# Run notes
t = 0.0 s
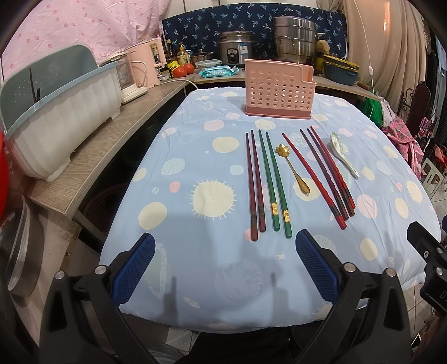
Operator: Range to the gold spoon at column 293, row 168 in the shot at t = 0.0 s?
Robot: 28.0 centimeters
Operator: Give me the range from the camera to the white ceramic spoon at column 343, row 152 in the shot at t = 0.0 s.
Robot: 29.4 centimeters
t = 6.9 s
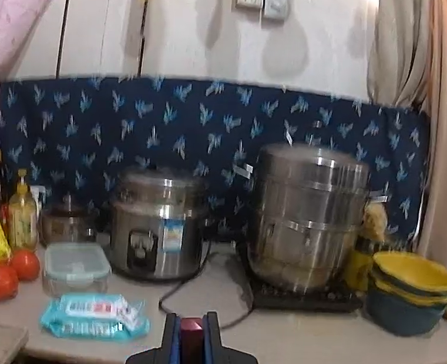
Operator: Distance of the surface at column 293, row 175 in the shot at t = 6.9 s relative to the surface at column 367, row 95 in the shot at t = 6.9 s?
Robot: 67.9 centimeters
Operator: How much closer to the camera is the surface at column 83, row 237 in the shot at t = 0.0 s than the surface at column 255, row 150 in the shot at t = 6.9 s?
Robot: 81.8 centimeters
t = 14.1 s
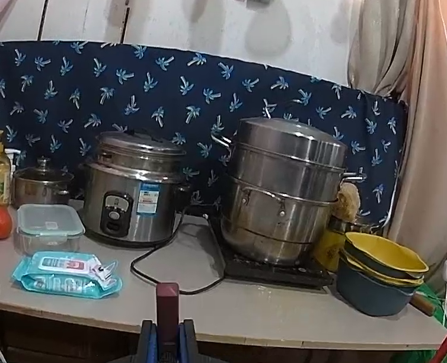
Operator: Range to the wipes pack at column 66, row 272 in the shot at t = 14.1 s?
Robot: 59.5 centimeters
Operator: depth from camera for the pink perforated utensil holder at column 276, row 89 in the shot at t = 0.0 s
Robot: 36.9 centimeters
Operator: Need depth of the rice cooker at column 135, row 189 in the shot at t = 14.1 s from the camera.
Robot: 82.1 centimeters
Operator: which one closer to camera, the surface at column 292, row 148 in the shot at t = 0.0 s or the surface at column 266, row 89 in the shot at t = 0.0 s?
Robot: the surface at column 292, row 148 in the shot at t = 0.0 s
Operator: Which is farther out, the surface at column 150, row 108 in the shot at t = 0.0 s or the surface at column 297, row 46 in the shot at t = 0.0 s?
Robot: the surface at column 297, row 46 in the shot at t = 0.0 s
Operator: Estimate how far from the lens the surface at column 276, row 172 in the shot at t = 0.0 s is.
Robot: 27.2 centimeters
